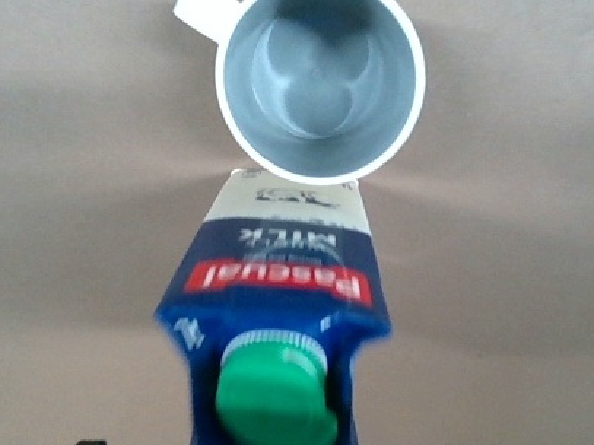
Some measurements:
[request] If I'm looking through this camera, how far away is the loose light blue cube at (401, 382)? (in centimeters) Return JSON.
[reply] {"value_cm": null}
[request] What's the distance from my viewpoint to pixel (431, 374)? (in centimeters) Return JSON.
[reply] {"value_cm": 36.7}
[request] Give the pixel coordinates of a cream-white cup. Return JSON.
[reply] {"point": [320, 70]}
[request] Point to the milk, then give the depth in centimeters. Return JSON.
[reply] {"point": [279, 374], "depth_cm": 15.5}
